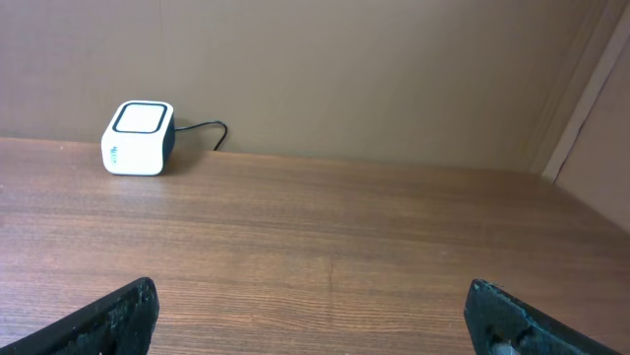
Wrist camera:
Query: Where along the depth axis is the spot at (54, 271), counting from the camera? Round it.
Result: approximately 13 inches
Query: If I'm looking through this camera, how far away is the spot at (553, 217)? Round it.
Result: approximately 21 inches
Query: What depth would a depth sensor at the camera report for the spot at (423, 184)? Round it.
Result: approximately 23 inches
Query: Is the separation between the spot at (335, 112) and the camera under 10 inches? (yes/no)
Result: no
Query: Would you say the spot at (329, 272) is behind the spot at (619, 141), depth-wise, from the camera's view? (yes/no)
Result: no
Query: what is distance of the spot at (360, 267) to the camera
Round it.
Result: approximately 15 inches
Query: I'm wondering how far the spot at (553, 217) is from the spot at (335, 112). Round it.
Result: approximately 16 inches
